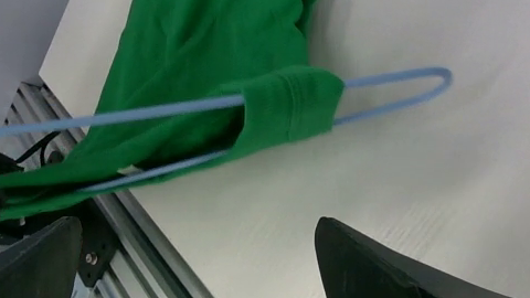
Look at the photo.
tool tip to the fabric at <215, 27> along axis ... 26.6 cm
gripper lateral delta to the fabric at <215, 27> ... Right by 1.5 cm
